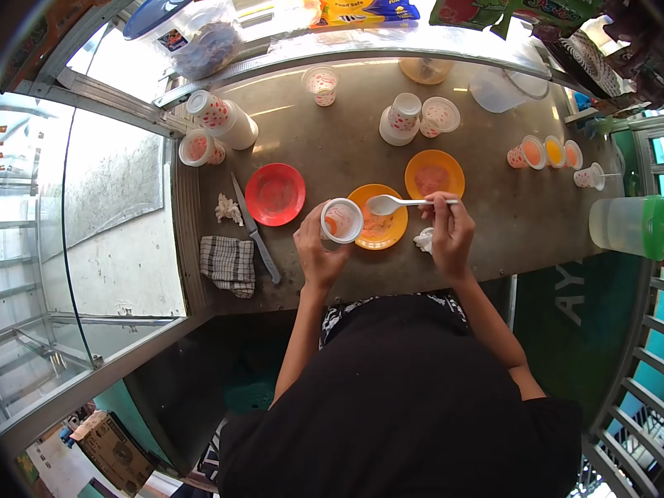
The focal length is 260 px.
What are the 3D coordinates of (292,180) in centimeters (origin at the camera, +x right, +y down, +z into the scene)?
(-7.9, -13.4, 48.8)

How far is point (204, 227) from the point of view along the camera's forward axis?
1.691 ft

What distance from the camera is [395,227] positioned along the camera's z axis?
1.581 feet

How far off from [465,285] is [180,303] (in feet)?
1.618

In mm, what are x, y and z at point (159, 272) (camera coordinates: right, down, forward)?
(-347, 44, 427)

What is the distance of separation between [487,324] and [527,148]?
0.394 metres

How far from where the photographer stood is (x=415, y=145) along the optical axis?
0.473 meters

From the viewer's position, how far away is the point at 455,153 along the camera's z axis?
0.477 metres

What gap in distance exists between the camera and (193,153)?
17.32 inches

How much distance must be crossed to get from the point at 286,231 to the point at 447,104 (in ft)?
1.312

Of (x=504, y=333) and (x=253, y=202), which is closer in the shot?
(x=504, y=333)

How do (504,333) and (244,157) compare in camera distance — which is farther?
(244,157)

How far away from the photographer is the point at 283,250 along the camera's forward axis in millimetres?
510

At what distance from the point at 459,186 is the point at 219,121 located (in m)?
0.463

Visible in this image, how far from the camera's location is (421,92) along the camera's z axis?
464mm

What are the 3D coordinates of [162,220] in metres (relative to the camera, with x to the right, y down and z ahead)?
(-0.335, -0.058, 0.420)

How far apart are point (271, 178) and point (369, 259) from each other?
0.846 feet

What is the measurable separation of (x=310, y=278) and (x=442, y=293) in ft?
0.964

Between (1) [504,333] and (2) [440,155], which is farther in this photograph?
(2) [440,155]

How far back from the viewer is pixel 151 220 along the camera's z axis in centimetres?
42.6

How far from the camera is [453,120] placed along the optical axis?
395 millimetres
